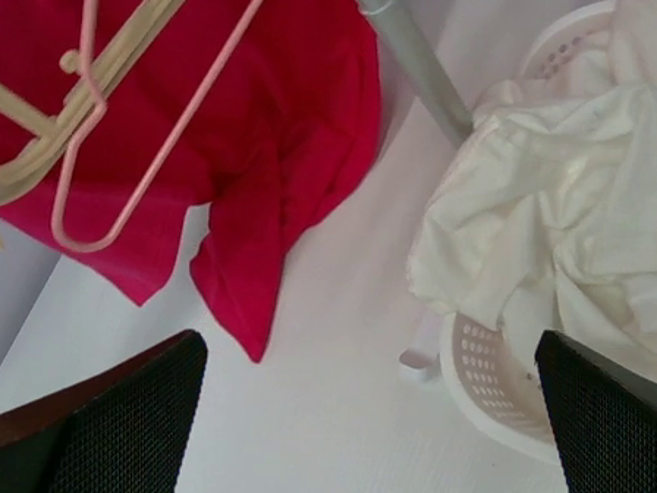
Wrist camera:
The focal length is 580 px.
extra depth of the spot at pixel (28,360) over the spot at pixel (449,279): 15.9 inches.
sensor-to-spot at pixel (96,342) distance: 29.0 inches.
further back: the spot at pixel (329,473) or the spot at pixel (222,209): The spot at pixel (222,209).
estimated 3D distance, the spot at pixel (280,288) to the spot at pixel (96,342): 10.9 inches.
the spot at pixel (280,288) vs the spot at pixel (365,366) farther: The spot at pixel (280,288).
